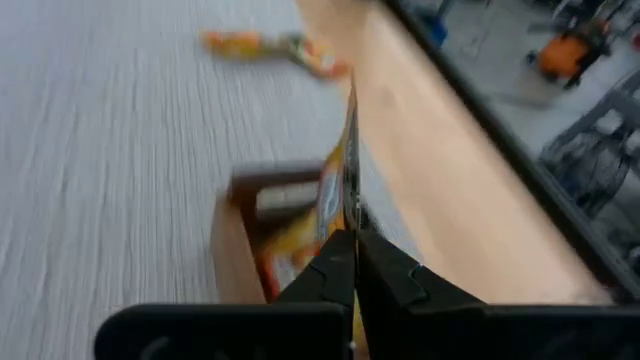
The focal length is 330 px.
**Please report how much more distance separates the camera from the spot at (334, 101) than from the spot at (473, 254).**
~7.2 cm

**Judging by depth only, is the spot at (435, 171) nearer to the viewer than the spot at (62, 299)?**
no

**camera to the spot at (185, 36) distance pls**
~31.0 cm

